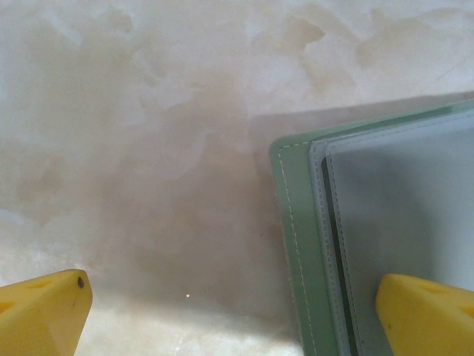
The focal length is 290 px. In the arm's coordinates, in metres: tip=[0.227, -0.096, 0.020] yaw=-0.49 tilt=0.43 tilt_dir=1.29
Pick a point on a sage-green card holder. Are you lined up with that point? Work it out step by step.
Sage-green card holder: pixel (375, 193)
Spot straight below the gripper: (237, 273)
Gap right in the image ≈ 0.046 m
Gap up in the image ≈ 0.030 m
Image right, in the arm's axes = (cos(yaw), sin(yaw)) = (cos(-0.49), sin(-0.49)) = (0.882, -0.471)
Image up, in the arm's axes = (-sin(yaw), cos(yaw)) = (0.471, 0.882)
Move = gap right · image right + gap up · image up = 0.046 · (0.882, -0.471) + 0.030 · (0.471, 0.882) = (0.055, 0.005) m
New position = tip + move = (0.227, -0.096) + (0.055, 0.005) = (0.282, -0.091) m
Length of the move = √(0.055² + 0.005²) = 0.055 m
Lined up (within 0.02 m)? 0.055 ≥ 0.02, so no
